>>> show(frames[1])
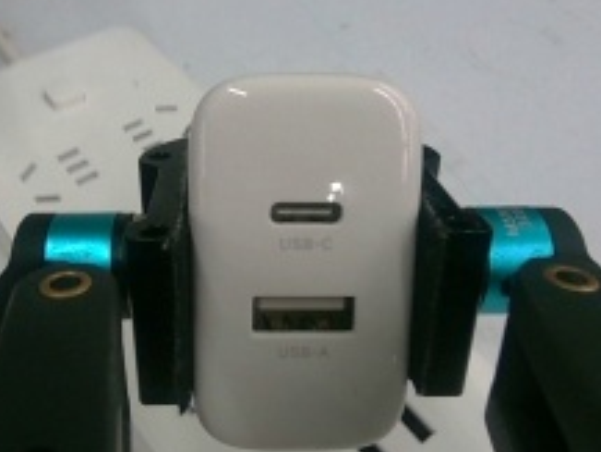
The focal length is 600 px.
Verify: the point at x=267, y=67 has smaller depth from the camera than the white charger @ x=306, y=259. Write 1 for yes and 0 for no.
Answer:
0
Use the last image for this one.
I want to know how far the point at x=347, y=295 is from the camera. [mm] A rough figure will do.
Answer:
About 96 mm.
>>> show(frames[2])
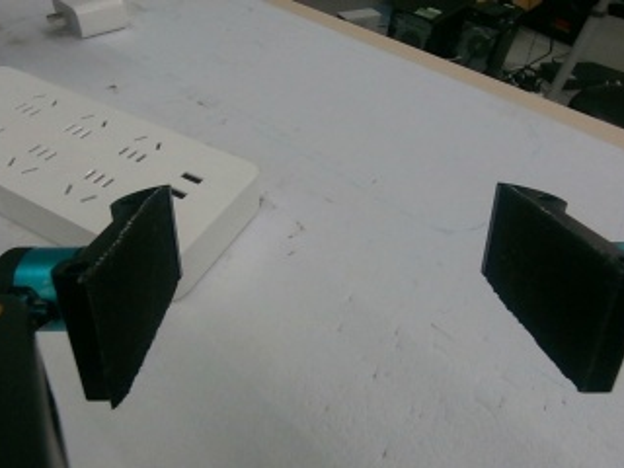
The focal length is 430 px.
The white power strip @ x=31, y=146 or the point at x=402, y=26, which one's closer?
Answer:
The white power strip @ x=31, y=146.
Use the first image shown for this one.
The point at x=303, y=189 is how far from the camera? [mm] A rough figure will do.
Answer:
About 94 mm.
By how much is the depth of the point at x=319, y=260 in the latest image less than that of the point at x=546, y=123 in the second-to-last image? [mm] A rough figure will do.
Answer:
48 mm.
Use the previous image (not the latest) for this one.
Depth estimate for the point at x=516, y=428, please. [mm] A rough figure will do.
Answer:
About 79 mm.
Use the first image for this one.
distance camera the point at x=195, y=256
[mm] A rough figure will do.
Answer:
About 95 mm.
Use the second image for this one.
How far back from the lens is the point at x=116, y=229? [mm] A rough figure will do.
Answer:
About 85 mm.
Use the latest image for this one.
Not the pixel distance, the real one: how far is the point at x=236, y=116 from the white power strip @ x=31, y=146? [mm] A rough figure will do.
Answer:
About 145 mm.
